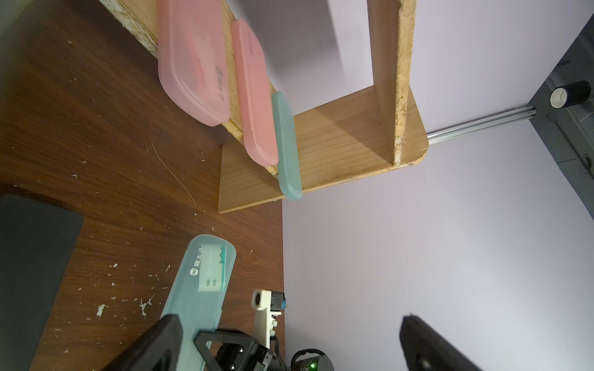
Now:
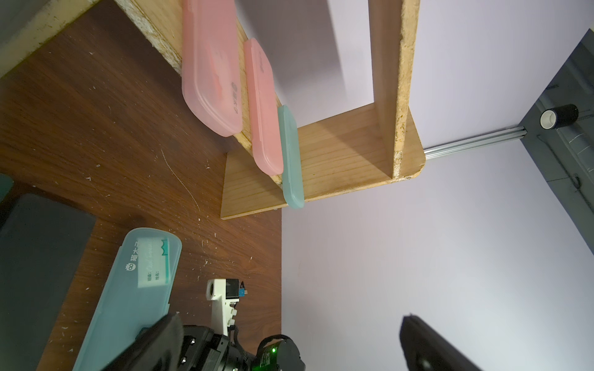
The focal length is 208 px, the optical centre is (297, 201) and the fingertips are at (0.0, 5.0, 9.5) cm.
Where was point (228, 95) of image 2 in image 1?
[212, 81]
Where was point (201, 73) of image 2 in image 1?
[179, 56]
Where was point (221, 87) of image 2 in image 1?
[203, 72]
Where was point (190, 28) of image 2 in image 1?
[165, 6]
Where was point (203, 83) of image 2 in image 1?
[182, 68]
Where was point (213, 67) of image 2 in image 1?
[193, 49]
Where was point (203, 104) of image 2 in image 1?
[183, 90]
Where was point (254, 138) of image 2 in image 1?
[244, 127]
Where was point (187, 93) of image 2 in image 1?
[165, 79]
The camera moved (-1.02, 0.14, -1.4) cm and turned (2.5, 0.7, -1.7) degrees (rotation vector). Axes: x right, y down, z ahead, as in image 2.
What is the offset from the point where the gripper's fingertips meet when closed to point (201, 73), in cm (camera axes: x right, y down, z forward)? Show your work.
In image 1: (179, 56)
Lens distortion: small
Without the rotation = (179, 56) rotated by (-2.5, -0.7, 1.7) degrees = (183, 65)
Shift in x = 183 - 201 = -18 px
Pixels from centre = 183 - 297 = -114 px
Depth = (focal length * move right - pixels from centre * move ahead) / shift = (208 * (-1.02) - (-114) * (-1.4)) / (-18) = (-212.16 - 159.6) / (-18) = -371.76 / (-18) = 20.7 cm
Right of the camera: about -9.6 cm
Down from the camera: about -11.9 cm
Offset = (right, down, depth) - fingertips = (-9.6, -11.9, 20.7) - (0.0, 5.0, 9.5) = (-9.6, -16.9, 11.2) cm
Would closing now pinch that exact spot? no
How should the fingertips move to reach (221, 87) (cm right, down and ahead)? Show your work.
In image 1: (203, 72)
Lens distortion: small
Without the rotation = (203, 72) rotated by (-2.5, -0.7, 1.7) degrees = (206, 81)
Shift in x = 206 - 221 = -15 px
Pixels from centre = 206 - 297 = -91 px
Depth = (focal length * move right - pixels from centre * move ahead) / shift = (208 * (-1.02) - (-91) * (-1.4)) / (-15) = (-212.16 - 127.4) / (-15) = -339.56 / (-15) = 22.6 cm
Right of the camera: about -8.3 cm
Down from the camera: about -11.6 cm
Offset = (right, down, depth) - fingertips = (-8.3, -11.6, 22.6) - (0.0, 5.0, 9.5) = (-8.3, -16.6, 13.1) cm
Would closing now pinch that exact spot? no
